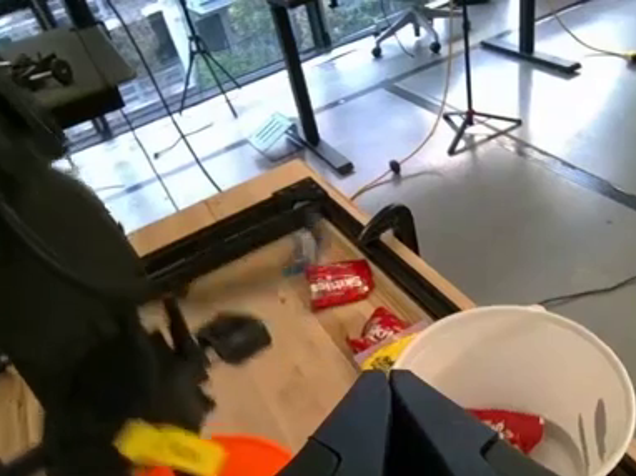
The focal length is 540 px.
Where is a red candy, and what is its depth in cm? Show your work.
Position in the image: (340, 282)
Endpoints: (310, 288), (372, 277)
Apparent size = √((372 - 310)² + (288 - 277)²) = 63 px
Real size ≈ 7.0 cm
Depth = focal length × real size / apparent size = 540 × 7.0 / 63 = 60.0 cm
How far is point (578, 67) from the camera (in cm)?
288.0
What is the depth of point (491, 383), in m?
0.412
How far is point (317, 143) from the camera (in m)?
2.764
